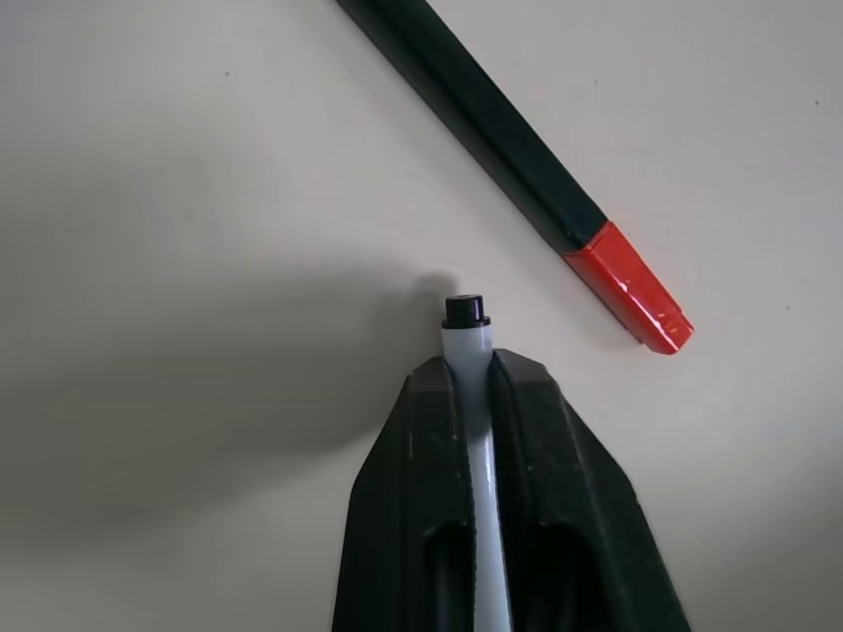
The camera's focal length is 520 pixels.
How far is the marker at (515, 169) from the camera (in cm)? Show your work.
True size ~ 1.1 cm
Edges: (498, 184), (544, 144)
Apparent size = sqrt((544 - 498)**2 + (184 - 144)**2) = 61 px
Distance from the camera = focal length * true size / apparent size = 520 * 1.1 / 61 = 9.4 cm
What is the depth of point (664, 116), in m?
0.112
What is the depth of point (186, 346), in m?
0.094
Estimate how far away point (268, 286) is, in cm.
9.6
